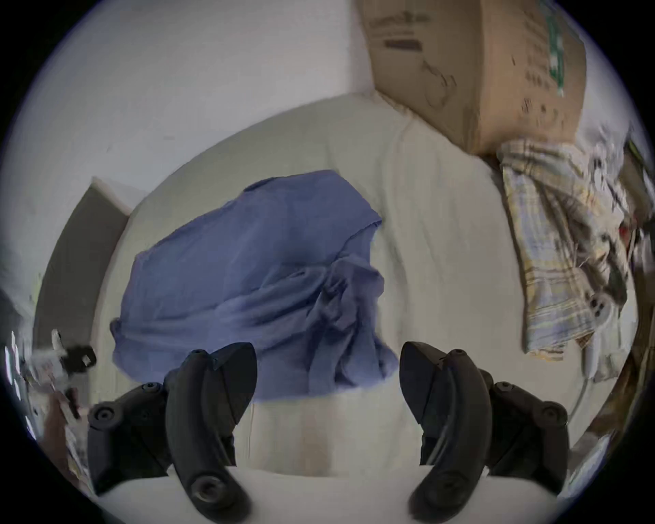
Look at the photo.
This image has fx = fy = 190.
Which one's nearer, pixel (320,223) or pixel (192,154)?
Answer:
Pixel (320,223).
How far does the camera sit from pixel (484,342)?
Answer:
6.3 in.
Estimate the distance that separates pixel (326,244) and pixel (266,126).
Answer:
24.2 in.
